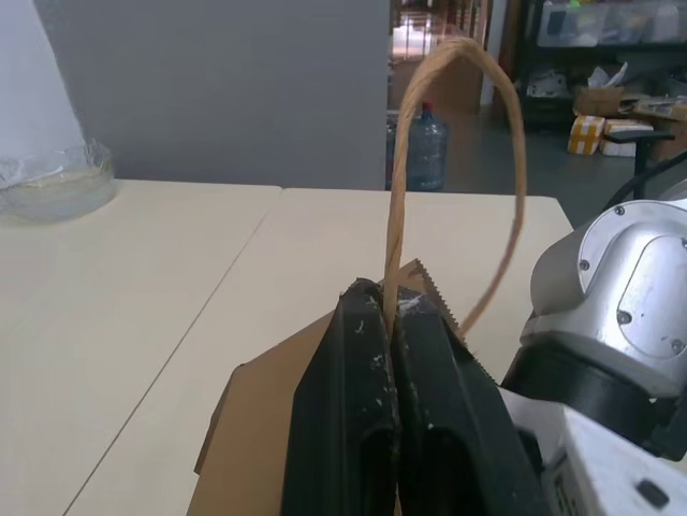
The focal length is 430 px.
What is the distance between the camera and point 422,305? Its depth is about 3.1 inches.
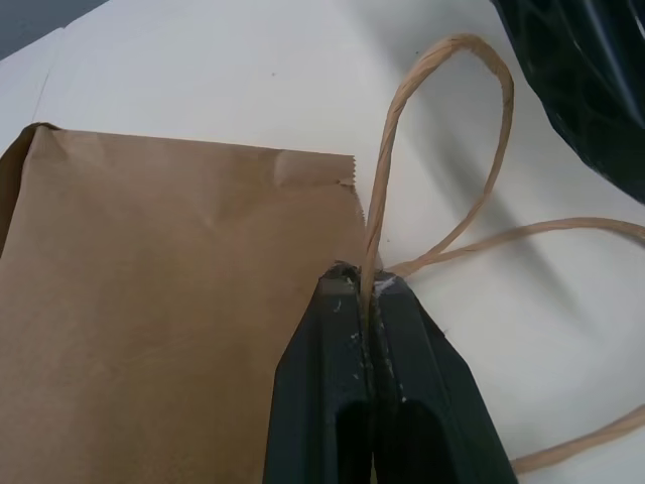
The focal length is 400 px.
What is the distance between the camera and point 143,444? Its depth is about 3.4 inches.
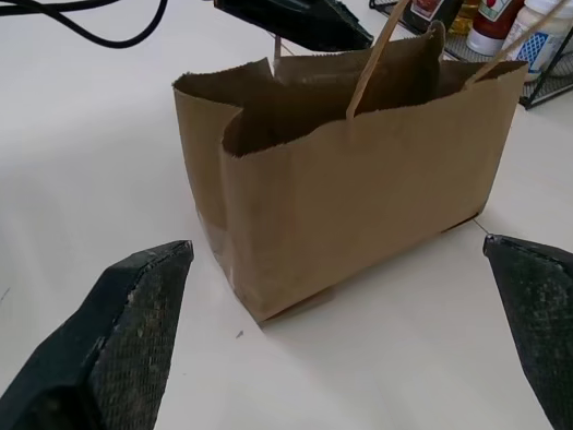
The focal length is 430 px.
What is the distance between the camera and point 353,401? Its depth is about 10.1 inches.
